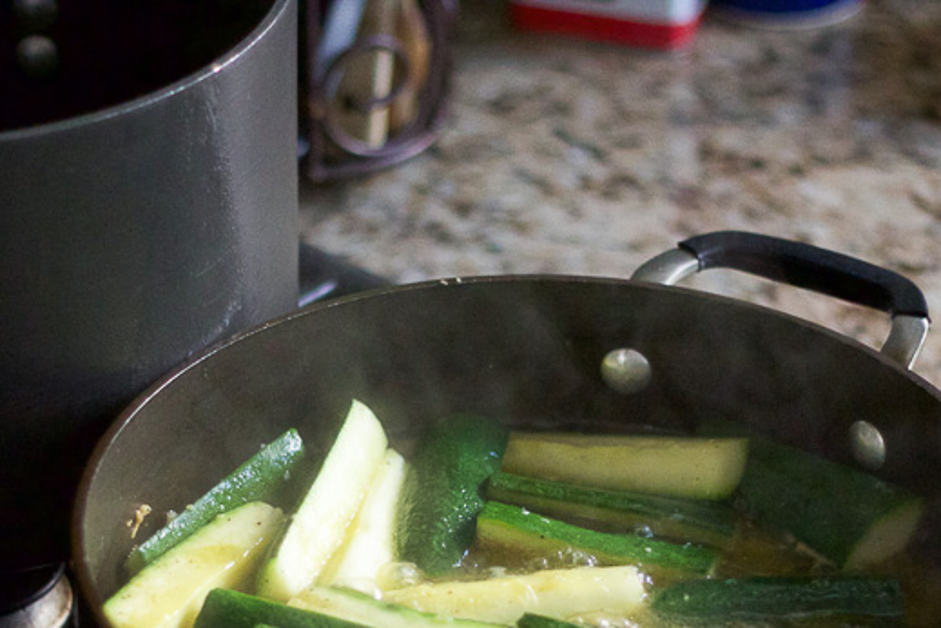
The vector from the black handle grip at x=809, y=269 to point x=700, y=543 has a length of 4.1 inches.
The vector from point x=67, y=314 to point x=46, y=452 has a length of 2.0 inches.
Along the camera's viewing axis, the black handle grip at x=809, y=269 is 28.5 inches out.
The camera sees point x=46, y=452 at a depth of 25.0 inches.
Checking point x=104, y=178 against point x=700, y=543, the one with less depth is point x=104, y=178.
